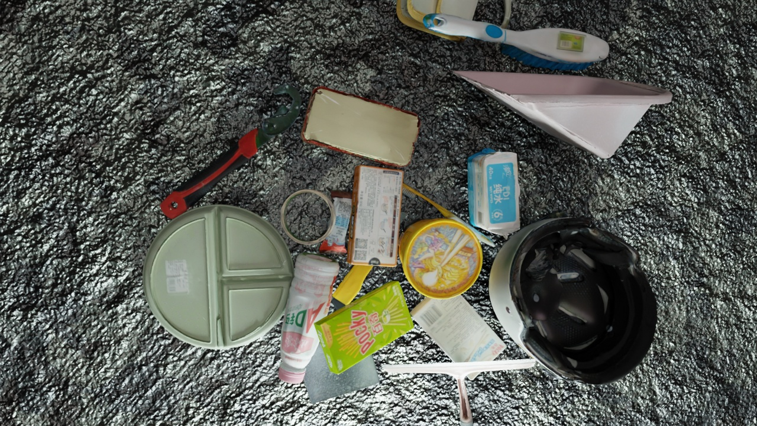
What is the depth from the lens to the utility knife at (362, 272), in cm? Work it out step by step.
Edge pixels: (403, 212), (334, 309)
Real size parallel to the image plane ≈ 19.2 cm
Apparent size = √((403 - 334)² + (309 - 212)²) = 119 px
Focal length ≈ 540 px
Depth = focal length × real size / apparent size = 540 × 19.2 / 119 = 87.1 cm
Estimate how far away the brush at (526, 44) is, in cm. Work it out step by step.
Edge pixels: (427, 28), (608, 50)
Real size parallel to the image plane ≈ 27.8 cm
Apparent size = √((608 - 427)² + (50 - 28)²) = 182 px
Depth = focal length × real size / apparent size = 540 × 27.8 / 182 = 82.5 cm
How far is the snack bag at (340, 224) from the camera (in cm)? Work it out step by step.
Edge pixels: (339, 190), (332, 253)
Real size parallel to the image plane ≈ 9.9 cm
Apparent size = √((339 - 332)² + (253 - 190)²) = 63 px
Depth = focal length × real size / apparent size = 540 × 9.9 / 63 = 84.9 cm
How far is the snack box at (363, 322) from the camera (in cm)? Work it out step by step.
Edge pixels: (322, 349), (406, 303)
Real size parallel to the image plane ≈ 14.9 cm
Apparent size = √((406 - 322)² + (349 - 303)²) = 96 px
Depth = focal length × real size / apparent size = 540 × 14.9 / 96 = 83.8 cm
